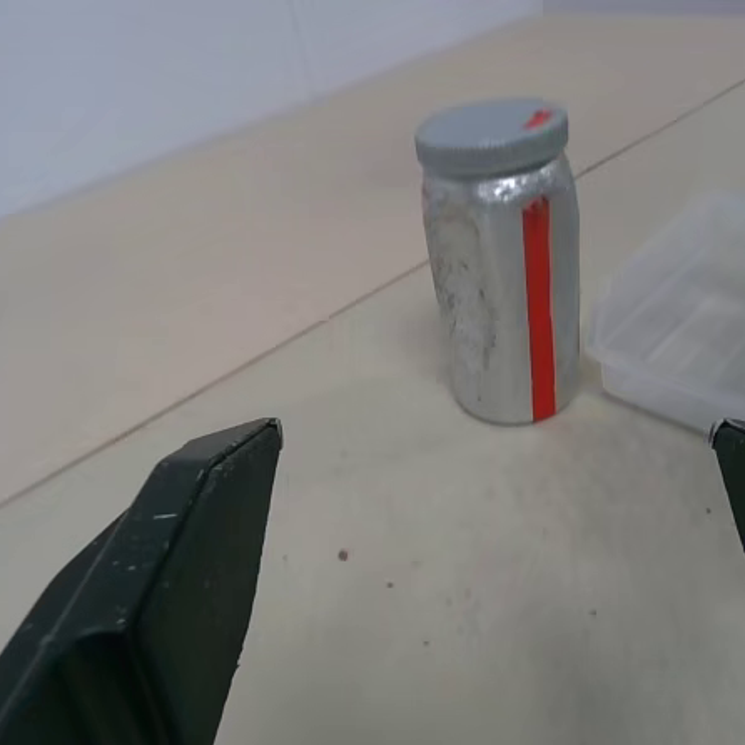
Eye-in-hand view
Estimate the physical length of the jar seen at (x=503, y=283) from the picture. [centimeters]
11.2 cm
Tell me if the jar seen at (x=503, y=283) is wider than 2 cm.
yes
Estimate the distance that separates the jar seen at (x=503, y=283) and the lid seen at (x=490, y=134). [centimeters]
4.5 cm
